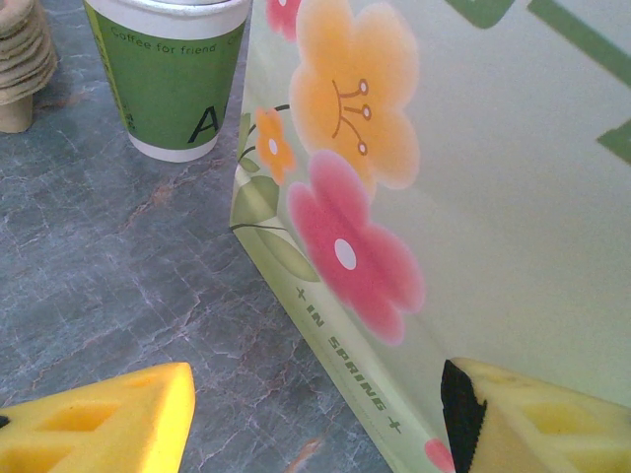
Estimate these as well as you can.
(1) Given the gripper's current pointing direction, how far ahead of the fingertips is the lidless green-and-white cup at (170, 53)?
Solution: 13.2 centimeters.
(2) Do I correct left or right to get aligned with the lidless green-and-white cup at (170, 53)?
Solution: Left.
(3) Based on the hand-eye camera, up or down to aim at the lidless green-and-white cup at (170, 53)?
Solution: Up.
